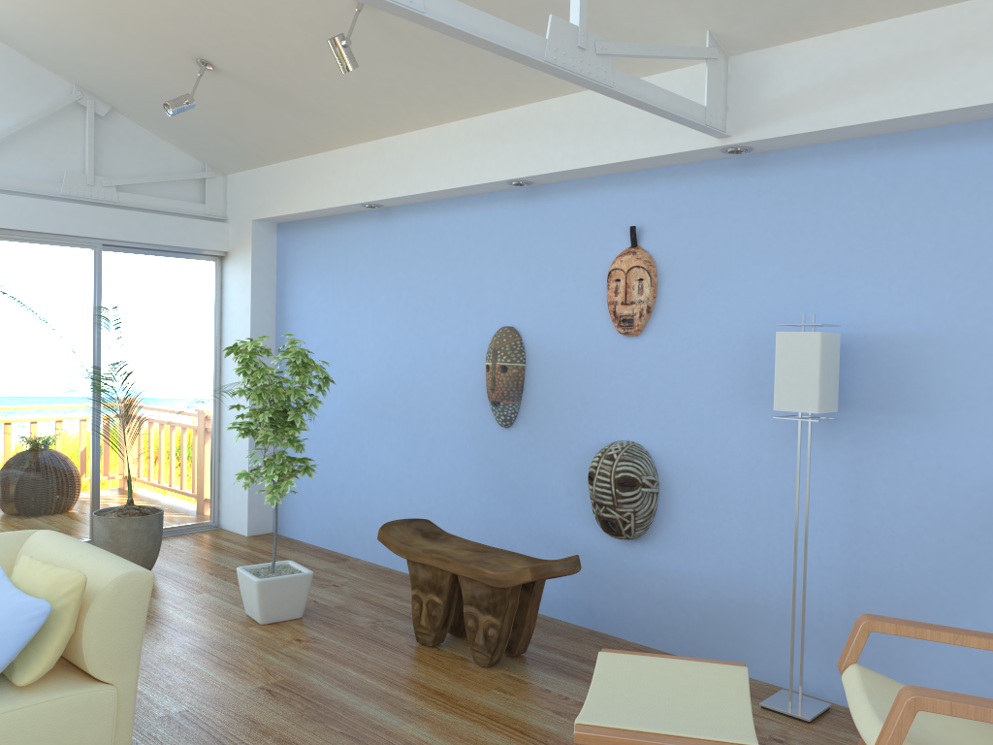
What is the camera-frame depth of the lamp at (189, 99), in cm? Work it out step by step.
Edge pixels: (209, 62), (168, 116)
Actual size across the view ≈ 37.1 cm
Size in pixels = √((209 − 168)² + (116 − 62)²) = 68 px
Focal length ≈ 860 px
Distance from the camera = focal length × actual size ÷ size in pixels = 860 × 37.1 ÷ 68 = 469.2 cm
